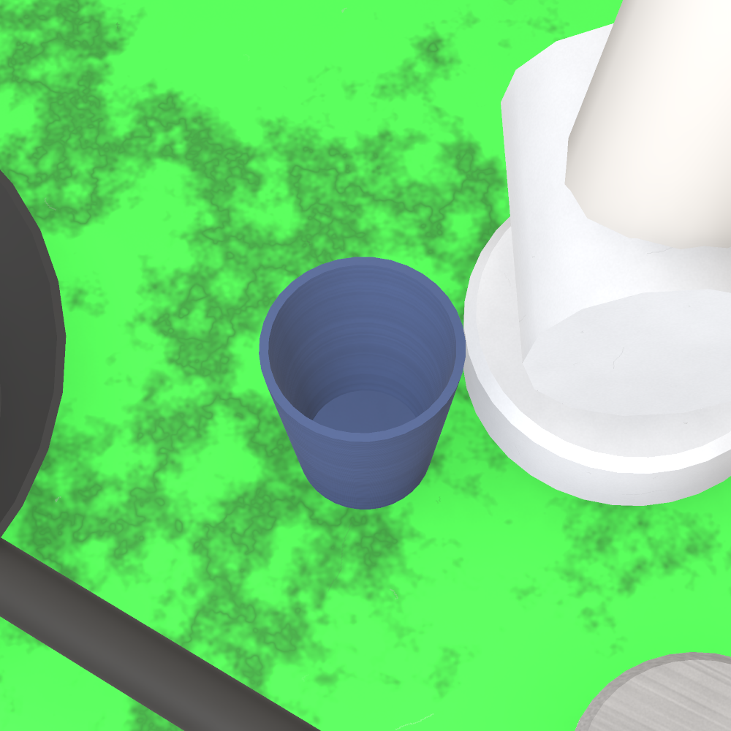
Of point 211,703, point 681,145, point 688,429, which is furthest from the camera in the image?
point 688,429

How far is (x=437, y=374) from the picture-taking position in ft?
2.809

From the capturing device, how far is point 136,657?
0.800 m

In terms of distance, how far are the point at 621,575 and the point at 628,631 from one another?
0.020 m

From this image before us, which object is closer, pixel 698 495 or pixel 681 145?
pixel 681 145

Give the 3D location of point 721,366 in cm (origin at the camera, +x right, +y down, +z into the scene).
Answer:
(11.0, 0.0, 80.7)

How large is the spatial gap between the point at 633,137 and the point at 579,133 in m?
0.041

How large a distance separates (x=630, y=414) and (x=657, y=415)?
25 millimetres

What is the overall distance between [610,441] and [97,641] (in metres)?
0.181

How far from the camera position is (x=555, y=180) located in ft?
2.599

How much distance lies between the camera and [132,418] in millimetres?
898

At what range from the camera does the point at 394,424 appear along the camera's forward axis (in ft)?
2.926

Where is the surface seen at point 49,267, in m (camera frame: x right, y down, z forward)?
(-0.106, -0.033, 0.874)

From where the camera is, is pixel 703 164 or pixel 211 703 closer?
pixel 703 164

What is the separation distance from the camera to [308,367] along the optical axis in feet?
2.855

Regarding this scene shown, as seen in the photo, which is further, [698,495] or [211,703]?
[698,495]

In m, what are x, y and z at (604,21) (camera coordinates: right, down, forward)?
(0.089, -0.128, 0.968)

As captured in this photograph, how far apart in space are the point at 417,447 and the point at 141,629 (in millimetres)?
106

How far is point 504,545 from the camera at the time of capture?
2.874ft

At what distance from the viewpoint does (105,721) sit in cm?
85.0

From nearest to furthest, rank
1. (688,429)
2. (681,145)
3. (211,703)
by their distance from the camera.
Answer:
(681,145)
(211,703)
(688,429)

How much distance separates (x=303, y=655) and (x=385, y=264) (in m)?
0.133

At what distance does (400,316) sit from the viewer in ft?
2.807
